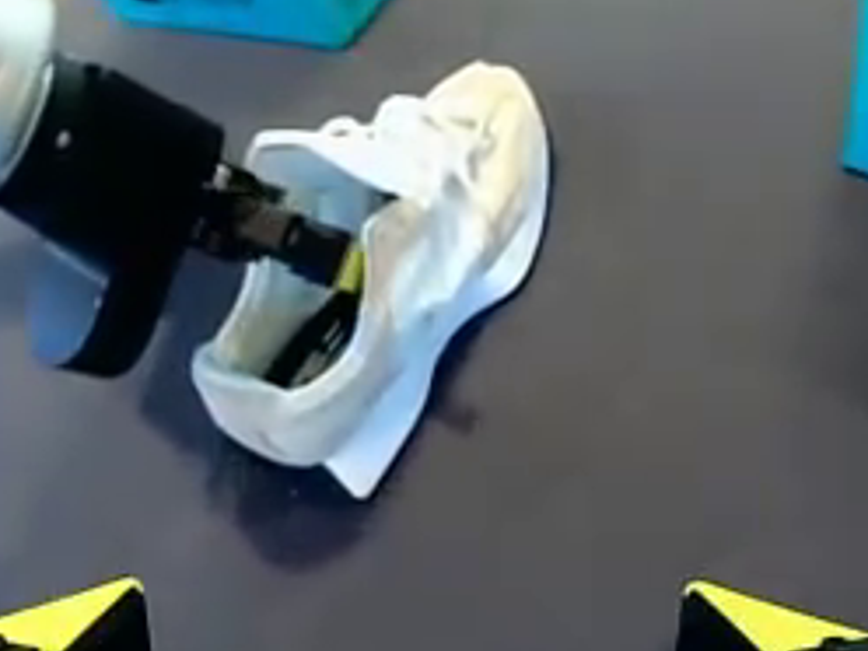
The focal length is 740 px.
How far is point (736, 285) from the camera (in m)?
0.39
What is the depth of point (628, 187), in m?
0.44
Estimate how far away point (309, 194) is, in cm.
38.3
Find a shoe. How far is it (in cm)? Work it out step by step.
Location: (442, 183)
Opposite edges: (325, 462), (419, 99)
Apparent span = sqrt((419 - 325)^2 + (462 - 99)^2) = 375 px
True span: about 20.6 cm
Depth = focal length * true span / apparent span = 740 * 20.6 / 375 = 40.7 cm
